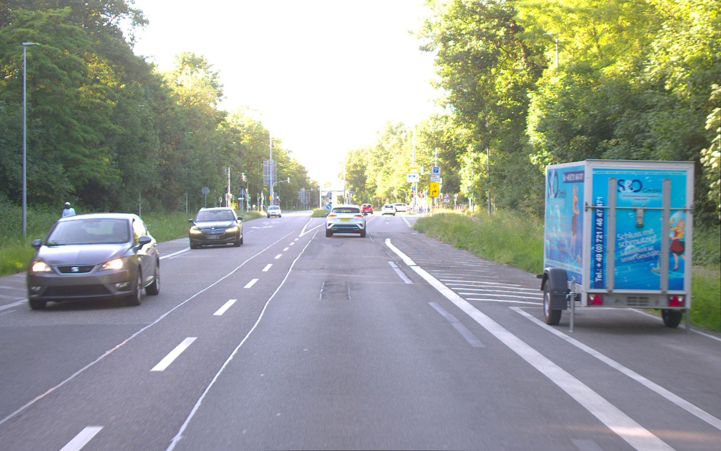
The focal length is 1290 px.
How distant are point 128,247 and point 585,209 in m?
7.57

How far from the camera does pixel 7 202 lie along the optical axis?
58.4 m

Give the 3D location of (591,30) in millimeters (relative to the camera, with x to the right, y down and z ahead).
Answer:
(9432, -7645, 52040)

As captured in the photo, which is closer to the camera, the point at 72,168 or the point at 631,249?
the point at 631,249

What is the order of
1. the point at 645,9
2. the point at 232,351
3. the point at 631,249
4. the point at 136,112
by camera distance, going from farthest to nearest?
the point at 136,112
the point at 645,9
the point at 631,249
the point at 232,351

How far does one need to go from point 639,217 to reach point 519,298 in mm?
6227

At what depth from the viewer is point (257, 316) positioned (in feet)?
57.5

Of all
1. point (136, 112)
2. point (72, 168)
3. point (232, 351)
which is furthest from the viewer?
point (136, 112)

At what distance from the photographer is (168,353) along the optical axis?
13120 millimetres

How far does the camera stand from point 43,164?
205ft

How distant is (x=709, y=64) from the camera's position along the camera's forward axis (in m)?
33.0

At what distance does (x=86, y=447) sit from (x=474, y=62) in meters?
63.0

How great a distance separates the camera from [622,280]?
1543 cm

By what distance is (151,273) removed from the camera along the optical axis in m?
19.9

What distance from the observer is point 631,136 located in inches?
1674

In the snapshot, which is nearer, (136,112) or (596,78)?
(596,78)

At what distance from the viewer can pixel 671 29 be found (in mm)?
39819

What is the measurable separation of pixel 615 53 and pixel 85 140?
33.4 meters

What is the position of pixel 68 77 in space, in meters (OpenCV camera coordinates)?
(-15.30, -7.51, 68.00)

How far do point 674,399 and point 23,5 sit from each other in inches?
2776

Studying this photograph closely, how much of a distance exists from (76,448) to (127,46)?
73.3 m

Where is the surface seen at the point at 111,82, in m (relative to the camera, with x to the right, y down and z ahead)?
(-13.89, -7.71, 72.43)

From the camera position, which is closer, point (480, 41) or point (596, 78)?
point (596, 78)
